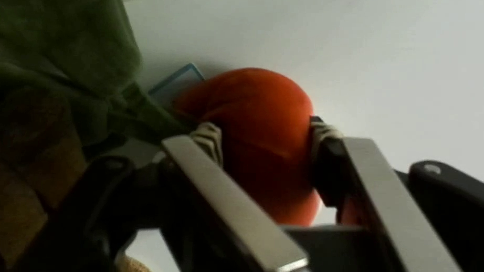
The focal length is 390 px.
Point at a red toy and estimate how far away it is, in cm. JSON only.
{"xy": [267, 116], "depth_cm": 15.1}
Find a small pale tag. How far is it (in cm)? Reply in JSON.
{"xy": [178, 80], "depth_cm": 19.6}
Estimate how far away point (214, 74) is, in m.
0.195
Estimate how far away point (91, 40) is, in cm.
17.2
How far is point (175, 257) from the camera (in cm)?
10.4
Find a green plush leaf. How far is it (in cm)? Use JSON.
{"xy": [58, 1], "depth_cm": 16.9}
